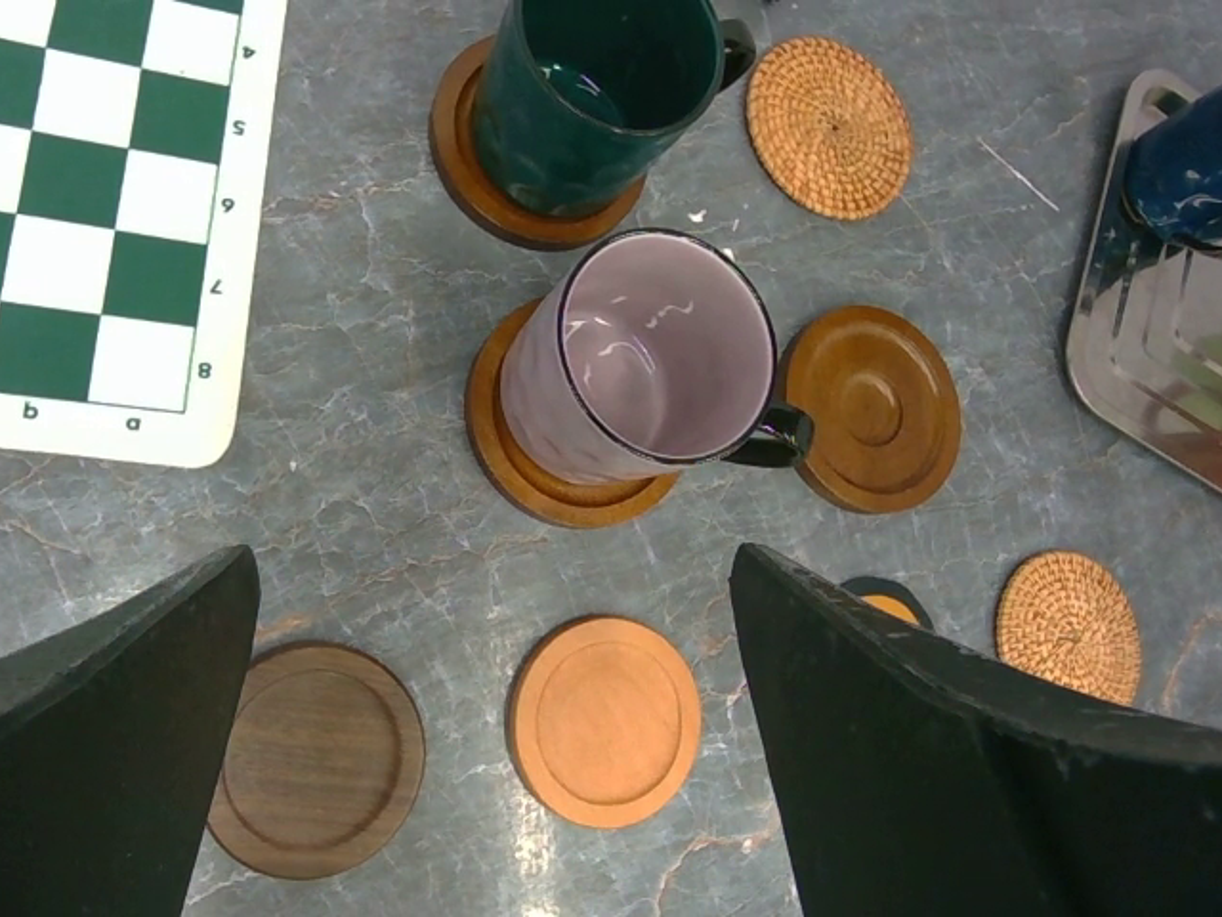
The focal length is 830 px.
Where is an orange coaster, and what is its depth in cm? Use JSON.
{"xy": [606, 721], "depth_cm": 36.3}
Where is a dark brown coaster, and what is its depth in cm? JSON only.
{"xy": [317, 757], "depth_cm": 32.6}
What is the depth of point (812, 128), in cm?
45.1
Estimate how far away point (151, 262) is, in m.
0.342
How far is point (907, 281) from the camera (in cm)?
46.0
